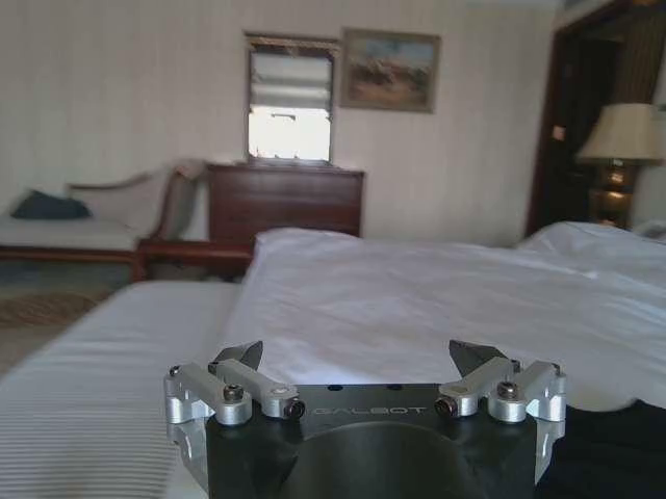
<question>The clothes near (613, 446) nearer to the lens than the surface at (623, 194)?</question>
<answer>Yes.</answer>
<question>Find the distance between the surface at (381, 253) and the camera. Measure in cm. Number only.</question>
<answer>130.6</answer>
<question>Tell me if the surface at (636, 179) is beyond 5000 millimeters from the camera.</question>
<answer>No.</answer>
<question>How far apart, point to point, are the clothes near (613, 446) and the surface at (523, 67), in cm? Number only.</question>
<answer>375.0</answer>
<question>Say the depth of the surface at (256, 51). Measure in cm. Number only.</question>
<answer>318.7</answer>
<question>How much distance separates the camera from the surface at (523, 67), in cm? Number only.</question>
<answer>342.7</answer>
